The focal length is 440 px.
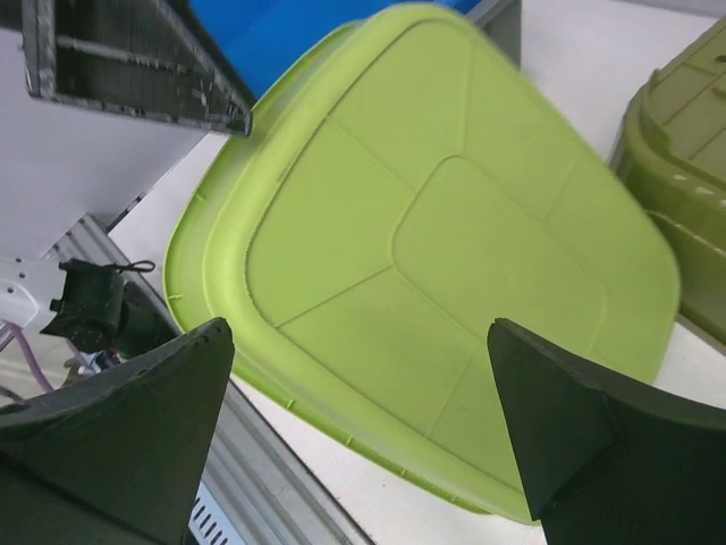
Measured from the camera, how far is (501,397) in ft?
0.450

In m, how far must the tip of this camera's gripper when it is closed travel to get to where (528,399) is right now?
0.058

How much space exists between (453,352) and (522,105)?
0.158 meters

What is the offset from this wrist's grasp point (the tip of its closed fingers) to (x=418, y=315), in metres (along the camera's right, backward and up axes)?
(0.029, -0.084, -0.003)

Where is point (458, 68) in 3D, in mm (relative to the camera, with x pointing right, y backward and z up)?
(54, -250, 118)

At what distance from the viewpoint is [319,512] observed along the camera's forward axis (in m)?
0.425

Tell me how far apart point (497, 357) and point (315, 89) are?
0.150 meters

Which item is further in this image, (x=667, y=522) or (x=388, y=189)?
(x=388, y=189)

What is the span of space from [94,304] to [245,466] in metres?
0.236

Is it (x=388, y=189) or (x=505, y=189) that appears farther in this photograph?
(x=505, y=189)

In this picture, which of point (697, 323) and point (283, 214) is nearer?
point (283, 214)

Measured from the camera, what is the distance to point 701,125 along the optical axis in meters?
0.317

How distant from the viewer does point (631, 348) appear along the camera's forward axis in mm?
321

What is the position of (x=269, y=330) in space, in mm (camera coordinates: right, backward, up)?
(-41, -192, -24)

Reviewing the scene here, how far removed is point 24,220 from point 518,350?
2.702 ft

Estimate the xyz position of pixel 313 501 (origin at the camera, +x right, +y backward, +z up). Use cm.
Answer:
(-5.0, -43.2, -22.2)

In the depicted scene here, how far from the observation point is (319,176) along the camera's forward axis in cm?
20.8

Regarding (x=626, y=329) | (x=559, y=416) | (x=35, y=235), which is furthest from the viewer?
(x=35, y=235)

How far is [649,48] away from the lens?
541 mm

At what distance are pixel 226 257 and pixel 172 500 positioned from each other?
10.4 cm

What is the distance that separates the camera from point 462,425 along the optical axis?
0.247 meters

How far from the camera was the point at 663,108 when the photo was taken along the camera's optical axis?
0.332 metres

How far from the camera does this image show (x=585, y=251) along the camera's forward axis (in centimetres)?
29.7

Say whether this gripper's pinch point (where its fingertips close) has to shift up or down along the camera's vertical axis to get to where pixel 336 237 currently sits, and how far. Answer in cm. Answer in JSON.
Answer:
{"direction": "up", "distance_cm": 3.6}

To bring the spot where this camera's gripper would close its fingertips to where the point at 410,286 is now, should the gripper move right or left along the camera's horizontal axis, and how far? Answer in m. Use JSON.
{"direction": "right", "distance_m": 0.025}

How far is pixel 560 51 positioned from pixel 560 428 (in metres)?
0.627

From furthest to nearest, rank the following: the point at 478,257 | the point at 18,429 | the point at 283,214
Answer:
the point at 478,257 > the point at 283,214 > the point at 18,429
